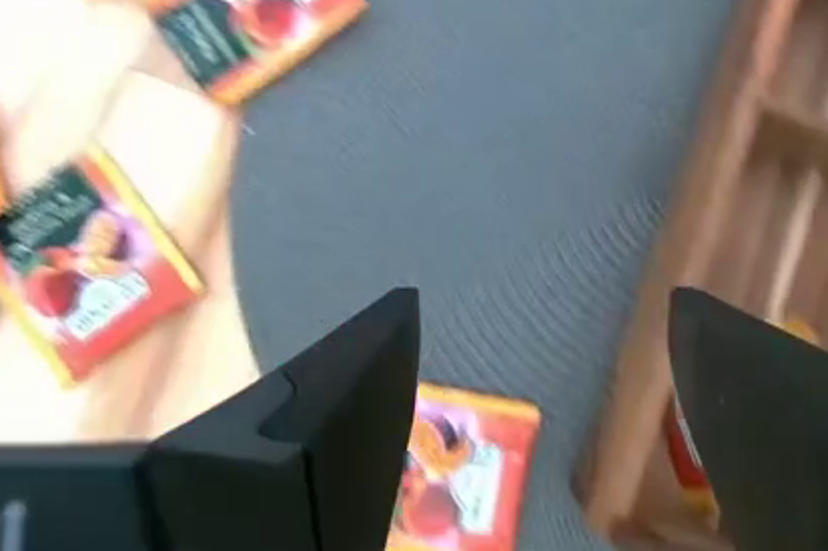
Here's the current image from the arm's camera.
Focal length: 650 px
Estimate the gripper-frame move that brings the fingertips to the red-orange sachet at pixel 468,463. left by 1.8 centimeters; down by 12.4 centimeters; forward by 10.6 centimeters
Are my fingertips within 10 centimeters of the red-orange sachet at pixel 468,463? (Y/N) N
